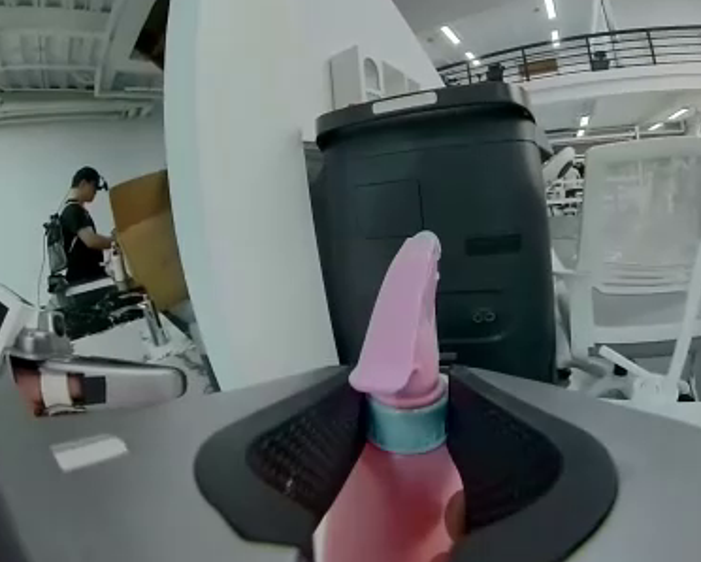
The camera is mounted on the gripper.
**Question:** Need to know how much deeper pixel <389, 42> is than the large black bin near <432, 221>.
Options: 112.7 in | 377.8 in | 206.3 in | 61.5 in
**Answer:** 61.5 in

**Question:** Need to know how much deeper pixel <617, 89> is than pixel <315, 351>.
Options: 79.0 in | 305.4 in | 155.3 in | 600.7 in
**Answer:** 79.0 in

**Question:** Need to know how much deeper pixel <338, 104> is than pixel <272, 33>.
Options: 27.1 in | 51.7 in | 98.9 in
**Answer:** 51.7 in

